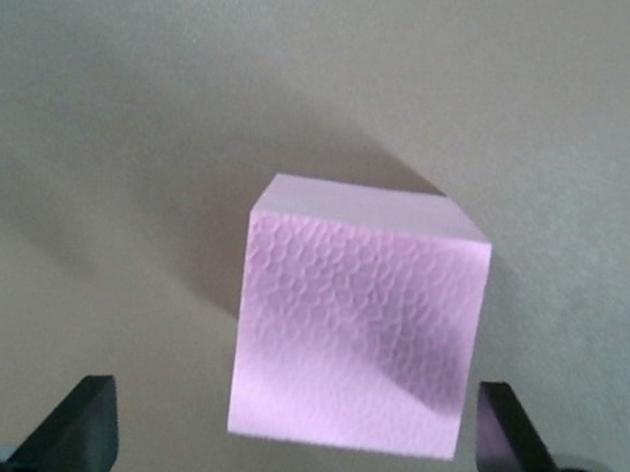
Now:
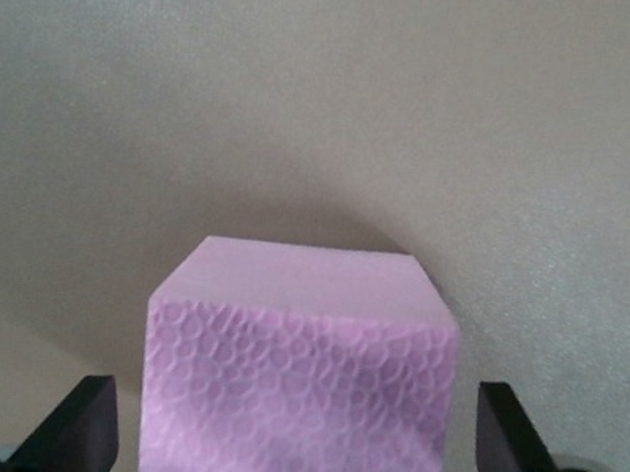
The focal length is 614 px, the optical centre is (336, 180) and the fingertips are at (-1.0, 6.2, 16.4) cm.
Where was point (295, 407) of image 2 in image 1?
[360, 301]
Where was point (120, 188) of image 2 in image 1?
[205, 130]
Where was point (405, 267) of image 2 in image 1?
[444, 205]
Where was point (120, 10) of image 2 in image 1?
out of view
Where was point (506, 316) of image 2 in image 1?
[525, 252]
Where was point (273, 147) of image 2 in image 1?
[336, 100]
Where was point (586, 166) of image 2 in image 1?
[602, 127]
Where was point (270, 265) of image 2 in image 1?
[335, 196]
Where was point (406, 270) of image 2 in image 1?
[445, 207]
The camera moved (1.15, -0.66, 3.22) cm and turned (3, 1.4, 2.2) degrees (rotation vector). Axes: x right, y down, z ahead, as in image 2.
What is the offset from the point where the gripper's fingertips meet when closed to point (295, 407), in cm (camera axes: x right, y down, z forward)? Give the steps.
Match in image 1: (360, 301)
Lens distortion: small
Without the rotation = (360, 301) rotated by (-3, -1.4, -2.2) degrees = (350, 334)
Disparity in y = 334 - 407 = -73 px
Pixels from centre = 334 - 180 = 154 px
Depth = (focal length * move down - pixels from centre * move ahead) / disparity = (614 * (-0.66) - 154 * 3.22) / (-73) = (-405.24 - 495.88) / (-73) = -901.12 / (-73) = 12.3 cm
Right of the camera = (x - centre x) * depth / focal length = (295 - 336) * 12.3 / 614 = -0.8 cm
Down from the camera = (y - centre y) * depth / focal length = (407 - 180) * 12.3 / 614 = 4.5 cm
Offset = (right, down, depth) - fingertips = (-0.8, 4.5, 12.3) - (-1.0, 6.2, 16.4) = (0.2, -1.7, -4.1) cm
Between the fingers? no
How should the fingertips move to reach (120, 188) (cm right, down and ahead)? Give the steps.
Match in image 1: (205, 130)
Lens distortion: small
Without the rotation = (205, 130) rotated by (-3, -1.4, -2.2) degrees = (188, 167)
Disparity in x = 188 - 120 = 68 px
Pixels from centre = 188 - 336 = -148 px
Depth = (focal length * move right - pixels from centre * move ahead) / disparity = (614 * 1.15 - (-148) * 3.22) / 68 = (706.1 - (-476.56)) / 68 = 1182.66 / 68 = 17.4 cm
Right of the camera = (x - centre x) * depth / focal length = (120 - 336) * 17.4 / 614 = -6.1 cm
Down from the camera = (y - centre y) * depth / focal length = (188 - 180) * 17.4 / 614 = 0.2 cm
Offset = (right, down, depth) - fingertips = (-6.1, 0.2, 17.4) - (-1.0, 6.2, 16.4) = (-5.1, -6.0, 1.0) cm
Between the fingers? no
